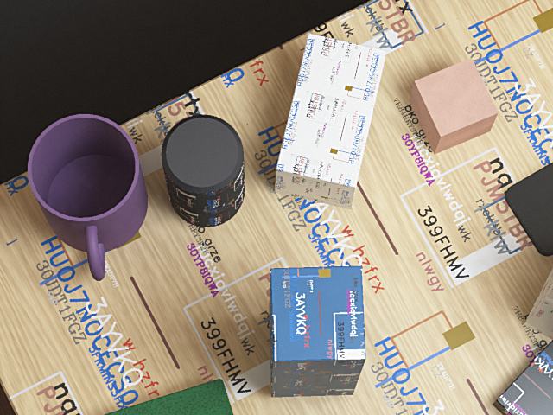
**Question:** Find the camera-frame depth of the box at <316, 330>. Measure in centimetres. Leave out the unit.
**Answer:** 127

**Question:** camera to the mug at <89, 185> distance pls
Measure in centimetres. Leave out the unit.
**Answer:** 148

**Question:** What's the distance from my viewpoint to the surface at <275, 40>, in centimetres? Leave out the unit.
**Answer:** 234

